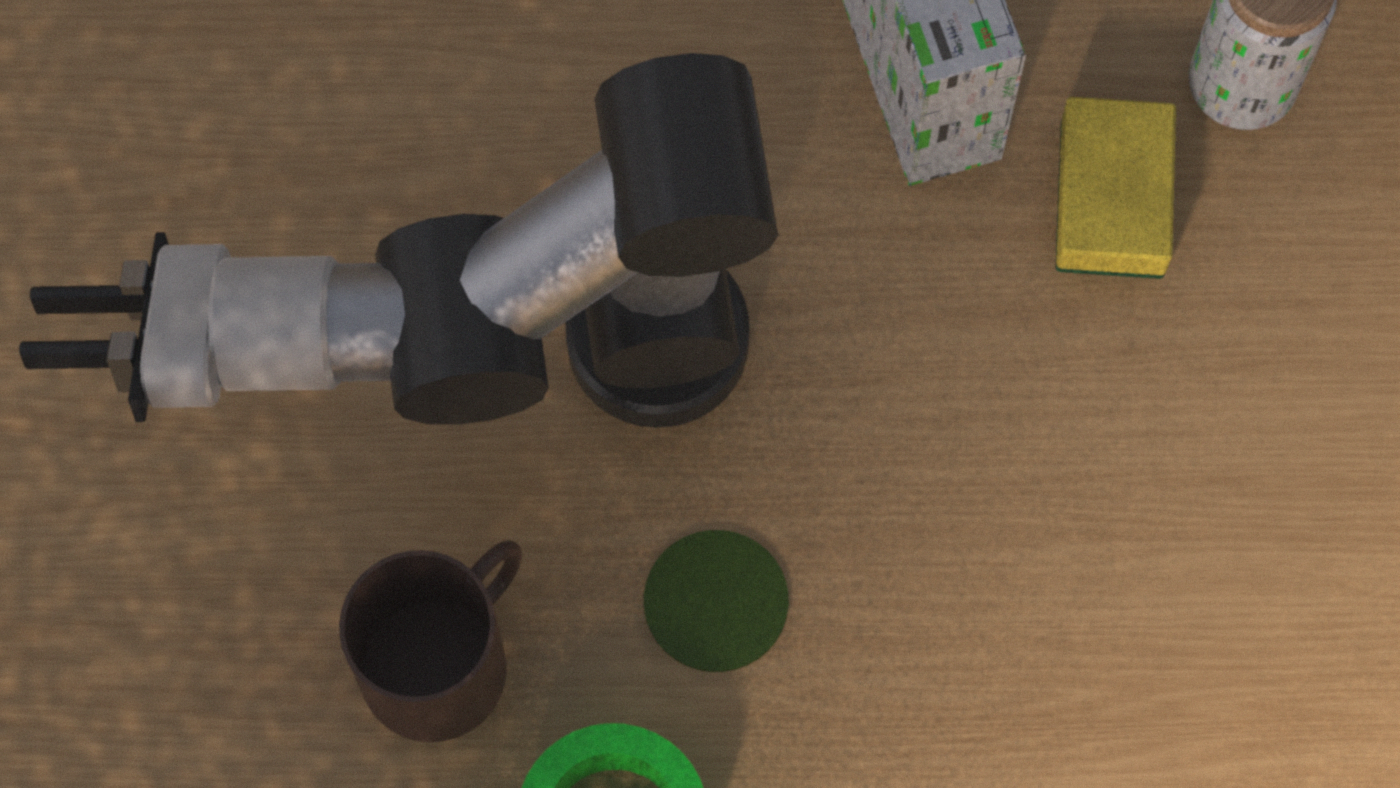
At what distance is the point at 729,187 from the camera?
1.627 metres

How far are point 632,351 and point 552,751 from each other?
237 millimetres

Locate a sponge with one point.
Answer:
(1116, 188)

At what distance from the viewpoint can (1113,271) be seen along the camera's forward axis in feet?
6.362

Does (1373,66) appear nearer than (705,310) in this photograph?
No

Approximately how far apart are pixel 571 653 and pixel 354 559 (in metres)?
0.145

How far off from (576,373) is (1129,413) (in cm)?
34.2

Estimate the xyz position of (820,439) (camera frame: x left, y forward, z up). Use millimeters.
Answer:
(-74, 1914, -28)

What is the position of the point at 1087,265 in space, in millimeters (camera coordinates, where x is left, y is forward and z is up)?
(-241, 1933, 80)

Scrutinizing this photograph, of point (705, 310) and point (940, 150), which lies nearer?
point (705, 310)

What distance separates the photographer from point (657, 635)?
6.136 feet

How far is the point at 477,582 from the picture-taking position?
177.3 cm

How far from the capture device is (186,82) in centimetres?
199.0

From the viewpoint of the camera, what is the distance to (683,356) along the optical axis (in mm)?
1822

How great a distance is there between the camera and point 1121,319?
193.8 centimetres

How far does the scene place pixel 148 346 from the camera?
171.2 centimetres

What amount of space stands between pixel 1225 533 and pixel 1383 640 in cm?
11.4
